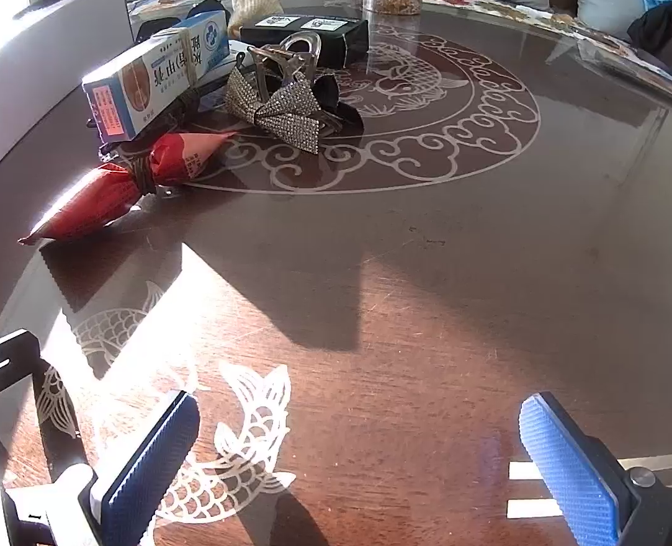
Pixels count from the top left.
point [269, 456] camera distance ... 11.2 centimeters
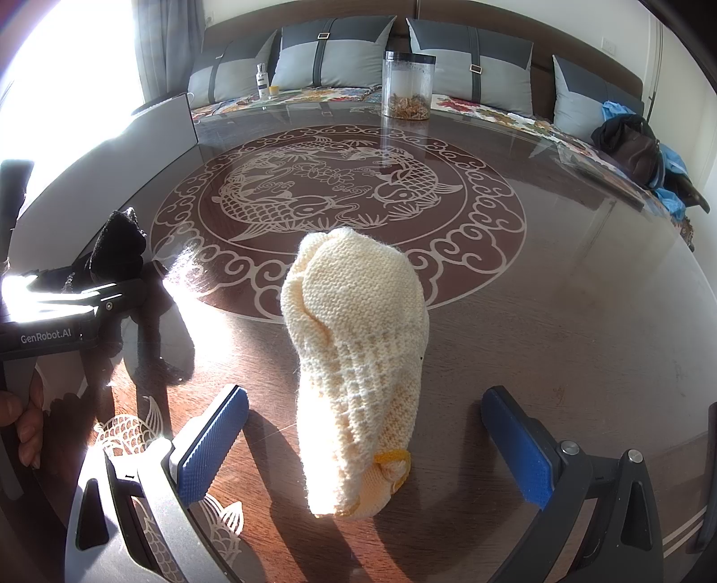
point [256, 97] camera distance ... 91.9 centimeters
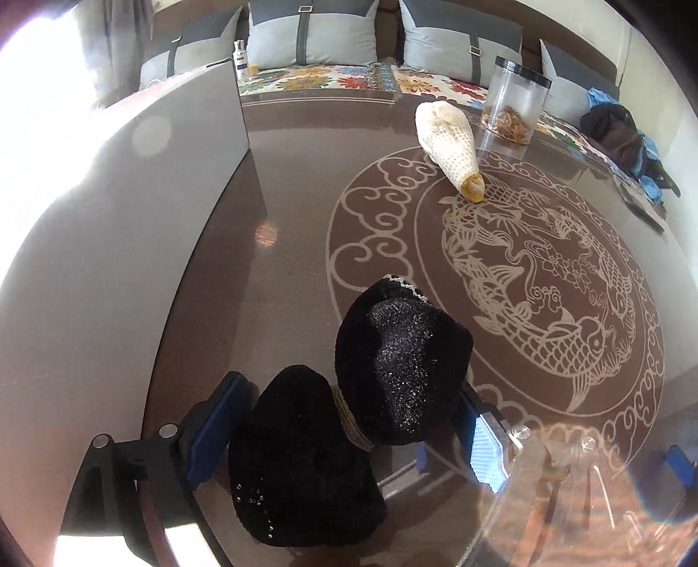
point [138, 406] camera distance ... 10.2 centimeters
